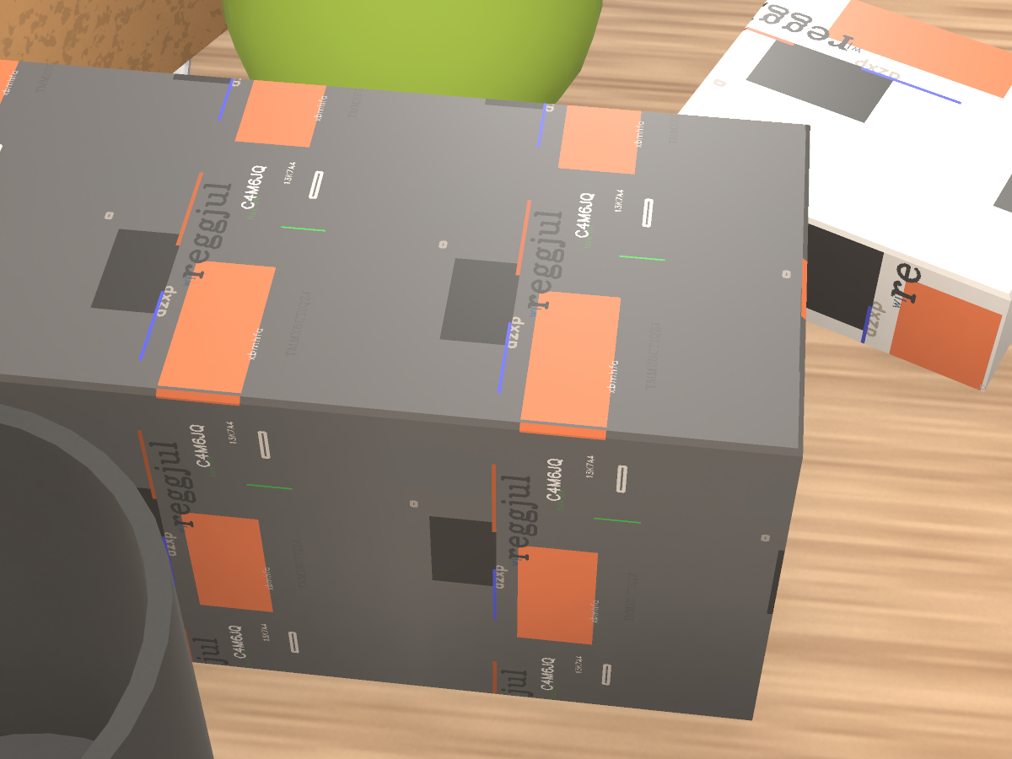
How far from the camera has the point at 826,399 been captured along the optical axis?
37.0 cm

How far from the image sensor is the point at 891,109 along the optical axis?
384 mm

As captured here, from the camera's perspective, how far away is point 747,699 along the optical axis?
0.314 meters

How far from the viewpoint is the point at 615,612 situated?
0.300m

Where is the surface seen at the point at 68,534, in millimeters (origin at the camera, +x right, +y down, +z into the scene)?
(-61, 22, 264)

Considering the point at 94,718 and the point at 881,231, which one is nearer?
the point at 94,718

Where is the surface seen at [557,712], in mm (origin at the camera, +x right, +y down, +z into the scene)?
(9, 57, 324)

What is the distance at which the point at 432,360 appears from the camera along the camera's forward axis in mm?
276

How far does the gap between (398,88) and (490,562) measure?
0.114 meters

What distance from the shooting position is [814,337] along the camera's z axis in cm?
38.0

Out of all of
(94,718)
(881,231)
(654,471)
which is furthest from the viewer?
(881,231)

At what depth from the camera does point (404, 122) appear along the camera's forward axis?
0.310m

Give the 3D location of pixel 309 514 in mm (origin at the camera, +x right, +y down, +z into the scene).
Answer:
(-30, 21, 290)

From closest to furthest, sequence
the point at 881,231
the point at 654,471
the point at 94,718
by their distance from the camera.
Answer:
1. the point at 654,471
2. the point at 94,718
3. the point at 881,231

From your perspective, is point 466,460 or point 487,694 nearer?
point 466,460

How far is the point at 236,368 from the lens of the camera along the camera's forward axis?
0.275 metres

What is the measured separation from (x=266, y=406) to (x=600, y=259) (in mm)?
56

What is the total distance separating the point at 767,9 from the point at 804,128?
103 millimetres

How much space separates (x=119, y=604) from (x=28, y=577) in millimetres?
17

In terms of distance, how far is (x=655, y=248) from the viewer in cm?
29.1

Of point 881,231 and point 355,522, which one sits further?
point 881,231

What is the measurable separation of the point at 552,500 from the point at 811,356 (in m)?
0.113

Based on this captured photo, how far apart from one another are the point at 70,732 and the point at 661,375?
0.384 feet
